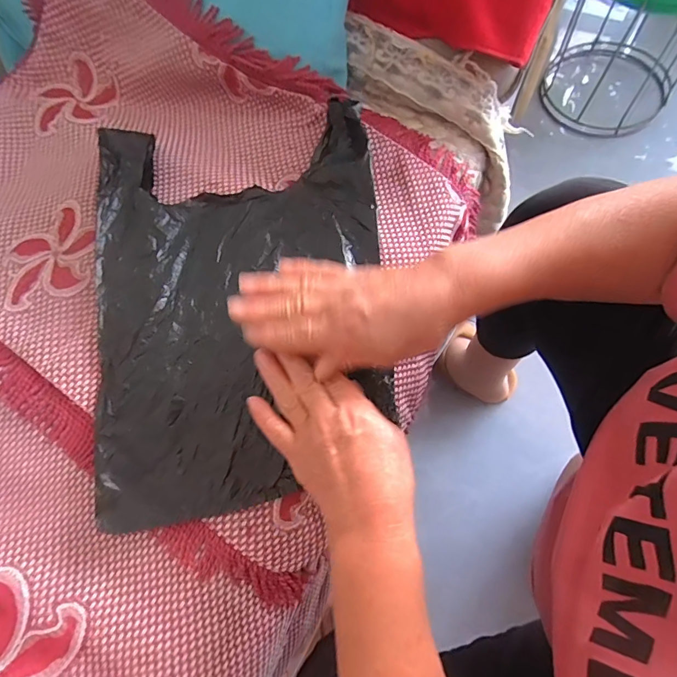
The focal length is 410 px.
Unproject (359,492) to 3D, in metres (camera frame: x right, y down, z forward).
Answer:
(0.014, 0.102, 0.271)

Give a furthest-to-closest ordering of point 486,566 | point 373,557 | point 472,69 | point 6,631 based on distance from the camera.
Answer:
point 486,566 → point 472,69 → point 6,631 → point 373,557

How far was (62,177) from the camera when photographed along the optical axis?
0.46m

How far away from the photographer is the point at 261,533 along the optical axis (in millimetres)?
340

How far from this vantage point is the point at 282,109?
47.8cm

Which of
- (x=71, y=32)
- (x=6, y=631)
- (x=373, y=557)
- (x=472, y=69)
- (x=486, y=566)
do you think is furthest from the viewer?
(x=486, y=566)

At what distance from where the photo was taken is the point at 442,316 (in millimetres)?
292

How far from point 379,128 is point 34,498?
0.49 m

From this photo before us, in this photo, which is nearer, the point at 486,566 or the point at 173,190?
the point at 173,190

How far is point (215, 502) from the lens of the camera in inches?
13.29

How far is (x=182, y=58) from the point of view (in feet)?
1.50

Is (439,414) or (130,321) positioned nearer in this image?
(130,321)

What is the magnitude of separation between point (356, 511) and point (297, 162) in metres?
0.37

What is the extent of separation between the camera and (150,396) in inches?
13.95

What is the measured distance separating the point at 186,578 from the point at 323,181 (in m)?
0.37

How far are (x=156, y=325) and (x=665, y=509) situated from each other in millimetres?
392

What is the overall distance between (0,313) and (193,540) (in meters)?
0.28

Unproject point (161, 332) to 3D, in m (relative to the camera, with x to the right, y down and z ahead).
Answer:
(-0.159, -0.006, 0.371)

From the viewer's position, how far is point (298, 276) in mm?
329

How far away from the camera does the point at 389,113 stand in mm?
498

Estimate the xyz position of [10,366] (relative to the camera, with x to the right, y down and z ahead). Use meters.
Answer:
(-0.293, 0.025, 0.368)

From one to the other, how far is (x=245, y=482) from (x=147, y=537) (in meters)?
0.09

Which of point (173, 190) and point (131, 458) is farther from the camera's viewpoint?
point (173, 190)
